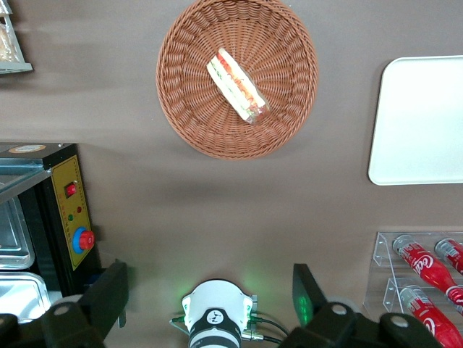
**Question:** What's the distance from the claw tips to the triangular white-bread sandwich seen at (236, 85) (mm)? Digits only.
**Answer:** 371

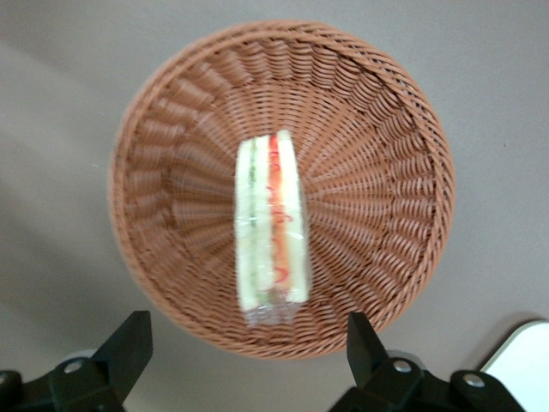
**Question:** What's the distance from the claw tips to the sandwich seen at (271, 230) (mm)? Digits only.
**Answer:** 85

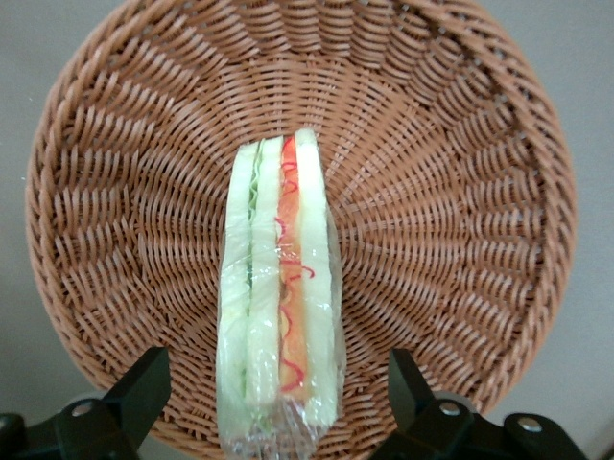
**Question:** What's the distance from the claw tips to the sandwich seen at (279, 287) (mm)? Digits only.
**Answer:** 32

